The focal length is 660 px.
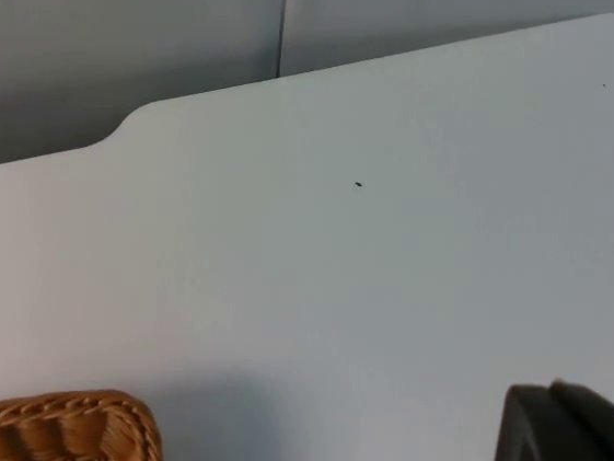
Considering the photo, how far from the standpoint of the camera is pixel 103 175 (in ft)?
1.790

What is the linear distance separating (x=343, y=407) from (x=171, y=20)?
0.321 meters

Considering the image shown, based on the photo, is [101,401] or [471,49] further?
[471,49]

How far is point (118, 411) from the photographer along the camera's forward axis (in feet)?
1.320

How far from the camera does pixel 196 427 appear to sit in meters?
0.474

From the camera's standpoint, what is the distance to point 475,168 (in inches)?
22.59

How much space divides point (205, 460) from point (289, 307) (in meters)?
0.127

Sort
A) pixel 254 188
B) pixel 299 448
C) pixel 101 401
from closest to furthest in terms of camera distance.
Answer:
pixel 101 401 < pixel 299 448 < pixel 254 188

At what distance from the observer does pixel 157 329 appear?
19.68 inches

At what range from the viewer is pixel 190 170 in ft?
1.817

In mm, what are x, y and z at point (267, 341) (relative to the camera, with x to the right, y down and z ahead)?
(-30, 84, 502)

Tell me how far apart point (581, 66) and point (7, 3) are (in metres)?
0.483

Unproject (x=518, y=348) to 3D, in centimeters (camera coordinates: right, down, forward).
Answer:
(16.2, 9.1, 51.4)

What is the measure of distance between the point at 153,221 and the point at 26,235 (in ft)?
0.319

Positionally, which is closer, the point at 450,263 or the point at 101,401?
the point at 101,401

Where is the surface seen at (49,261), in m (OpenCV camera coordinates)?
(-0.198, 0.024, 0.514)

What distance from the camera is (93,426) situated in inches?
16.69

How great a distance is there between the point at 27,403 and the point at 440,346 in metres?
0.293

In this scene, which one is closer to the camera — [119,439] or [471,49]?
[119,439]

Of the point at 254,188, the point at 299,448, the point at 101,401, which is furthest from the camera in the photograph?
the point at 254,188

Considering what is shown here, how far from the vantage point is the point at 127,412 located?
0.404 metres

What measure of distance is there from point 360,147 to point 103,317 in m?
0.252

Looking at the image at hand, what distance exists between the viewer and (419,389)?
0.496 metres
